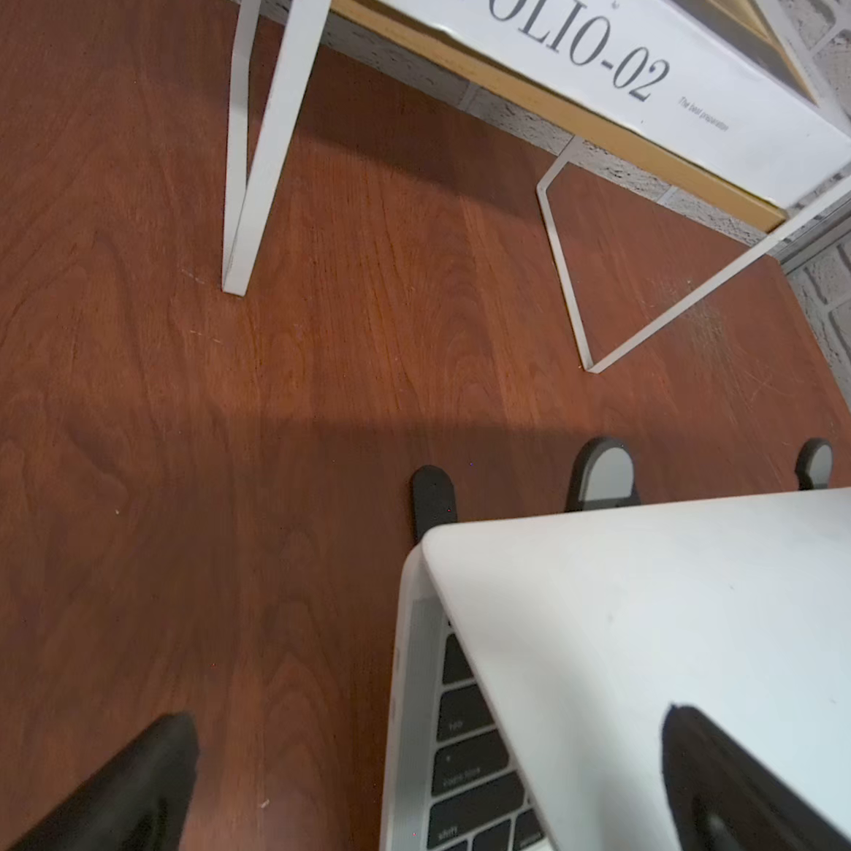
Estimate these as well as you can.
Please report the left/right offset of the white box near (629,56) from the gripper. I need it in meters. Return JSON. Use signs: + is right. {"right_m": 0.078}
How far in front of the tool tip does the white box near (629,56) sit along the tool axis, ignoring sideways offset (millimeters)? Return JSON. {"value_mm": 177}
